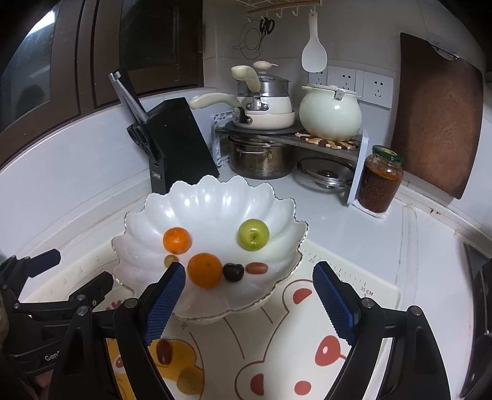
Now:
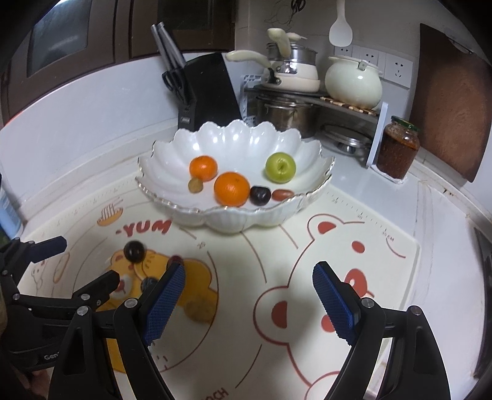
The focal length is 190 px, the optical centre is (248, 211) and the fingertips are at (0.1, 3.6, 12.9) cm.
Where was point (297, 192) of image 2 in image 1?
[271, 265]
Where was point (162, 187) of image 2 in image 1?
[139, 266]
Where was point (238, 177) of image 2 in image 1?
[210, 260]
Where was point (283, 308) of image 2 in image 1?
[260, 379]
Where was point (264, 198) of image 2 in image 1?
[238, 275]
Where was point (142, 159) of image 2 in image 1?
[116, 241]
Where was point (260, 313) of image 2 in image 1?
[240, 384]
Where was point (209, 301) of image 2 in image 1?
[196, 376]
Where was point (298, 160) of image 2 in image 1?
[272, 222]
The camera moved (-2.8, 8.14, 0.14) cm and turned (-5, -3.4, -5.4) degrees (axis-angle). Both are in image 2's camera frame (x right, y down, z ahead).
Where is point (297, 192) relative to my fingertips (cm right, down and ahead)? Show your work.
In image 1: (271, 265)
Lens distortion: small
Without the rotation = (271, 265) rotated by (5, 3.4, 5.4) degrees = (278, 250)
Parallax in y = 250 - 192 = 58 px
Pixels from centre = 250 - 211 = 39 px
Depth = (focal length · move down - pixels from centre · move ahead) / parallax = (190 · 8.14 - 39 · 0.14) / 58 = (1546.6 - 5.46) / 58 = 1541.14 / 58 = 26.6 cm
Right of the camera = (x - centre x) · depth / focal length = (297 - 248) · 26.6 / 190 = 6.9 cm
Down from the camera = (y - centre y) · depth / focal length = (192 - 211) · 26.6 / 190 = -2.7 cm
From the fingertips = (right, down, depth) - fingertips = (6.9, -2.7, 26.6) - (0.1, 3.6, 12.9) = (6.8, -6.3, 13.7) cm
Between the fingers? no
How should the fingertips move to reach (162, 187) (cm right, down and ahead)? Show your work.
In image 1: (139, 266)
Lens distortion: too large to triangulate
Depth by eye ≈ 25.7 cm
Right of the camera ≈ -12.6 cm
Down from the camera ≈ -3.5 cm
From the fingertips = (right, down, depth) - fingertips = (-12.6, -3.5, 25.7) - (0.1, 3.6, 12.9) = (-12.7, -7.1, 12.8) cm
Between the fingers? no
